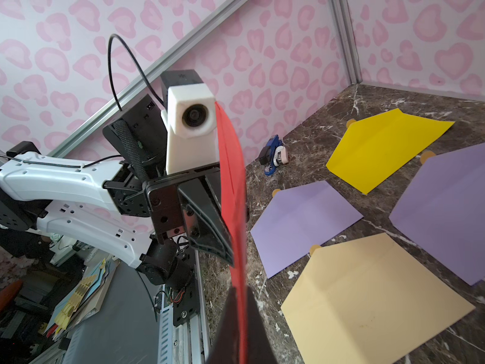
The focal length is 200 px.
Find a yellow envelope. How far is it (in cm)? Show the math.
Location: (383, 140)
Edges: (368, 117), (404, 163)
Apparent size = sqrt((404 - 368)^2 + (163 - 117)^2) = 58 px
Real size: about 13.9 cm
Distance from the camera = focal length * real size / apparent size = 200 * 13.9 / 58 = 47.9 cm
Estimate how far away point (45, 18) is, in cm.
48.3
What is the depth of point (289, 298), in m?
0.368
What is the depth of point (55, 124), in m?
0.581
